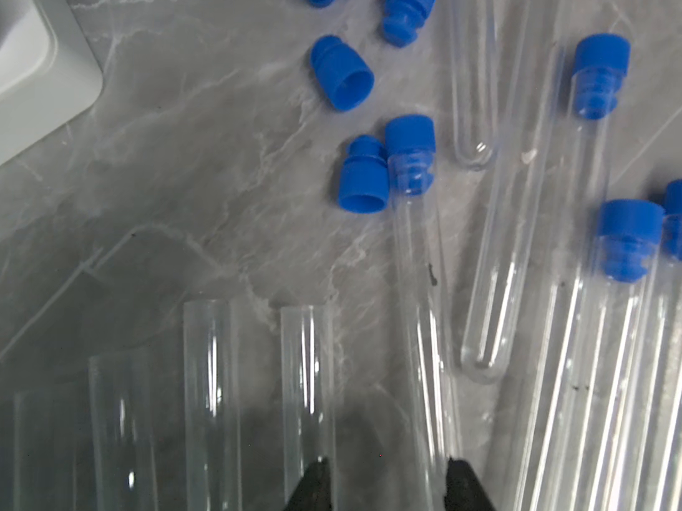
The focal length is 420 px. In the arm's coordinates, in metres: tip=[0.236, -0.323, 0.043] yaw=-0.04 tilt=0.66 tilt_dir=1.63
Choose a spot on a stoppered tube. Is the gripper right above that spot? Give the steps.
Stoppered tube: at (409, 147)
Where the gripper would land: (405, 445)
Gap right in the picture ≈ 0.004 m
Gap up in the picture ≈ 0.082 m
Picture right, in the arm's axes = (cos(yaw), sin(yaw)) = (cos(-0.04), sin(-0.04)) = (0.999, -0.040)
Picture up, in the arm's axes = (-sin(yaw), cos(yaw)) = (0.040, 0.999)
Move = gap right × picture right + gap up × picture up = 0.004 × (0.999, -0.040) + 0.082 × (0.040, 0.999) = (0.007, 0.082) m
New position = tip + move = (0.236, -0.323) + (0.007, 0.082) = (0.243, -0.241) m
Distance to move = √(0.007² + 0.082²) = 0.082 m
Lined up (within 0.02 m)? 0.082 ≥ 0.02, so no
